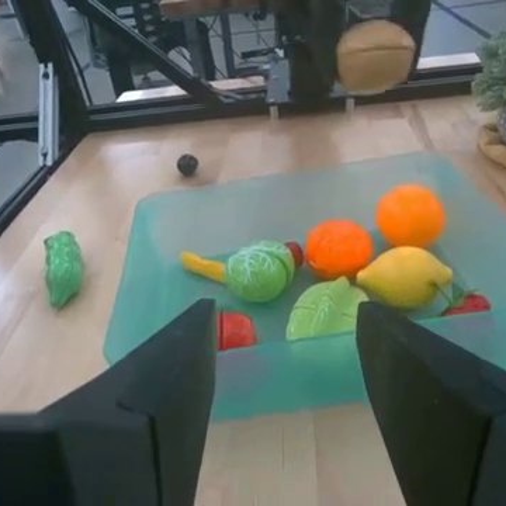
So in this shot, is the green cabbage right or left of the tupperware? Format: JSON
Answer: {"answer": "right"}
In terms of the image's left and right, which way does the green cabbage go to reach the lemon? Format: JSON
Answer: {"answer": "right"}
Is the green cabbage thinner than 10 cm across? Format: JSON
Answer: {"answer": true}
